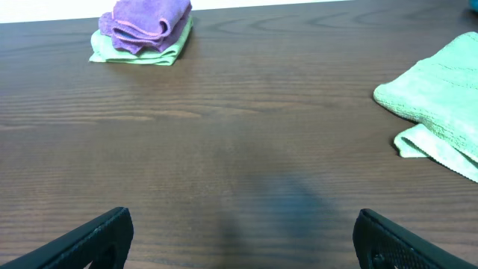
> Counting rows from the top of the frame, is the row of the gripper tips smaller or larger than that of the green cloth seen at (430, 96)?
The row number is larger for the gripper tips.
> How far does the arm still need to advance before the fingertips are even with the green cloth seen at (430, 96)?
It's 22.7 centimetres.
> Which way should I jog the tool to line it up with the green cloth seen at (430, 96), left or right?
Hmm, right.
